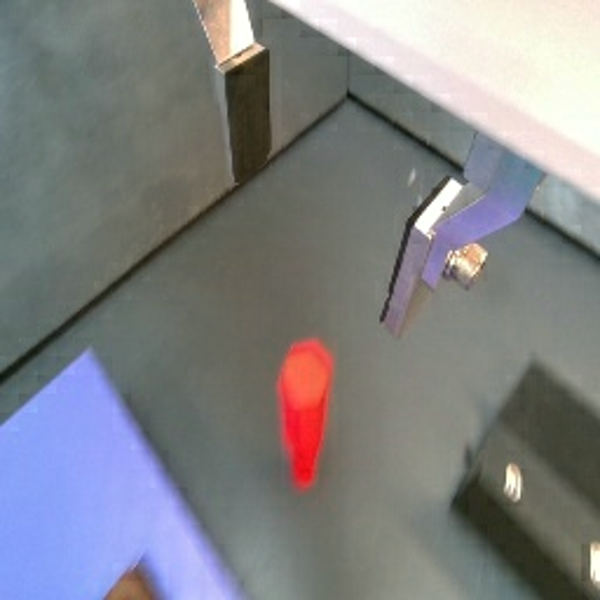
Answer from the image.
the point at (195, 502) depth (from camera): 0.231 meters
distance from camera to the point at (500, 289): 0.311 meters
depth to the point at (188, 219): 0.338 meters
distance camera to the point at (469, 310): 0.301 meters
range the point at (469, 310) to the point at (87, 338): 0.308 meters
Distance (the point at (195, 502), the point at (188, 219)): 0.190 meters
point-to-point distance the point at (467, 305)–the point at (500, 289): 0.035 meters
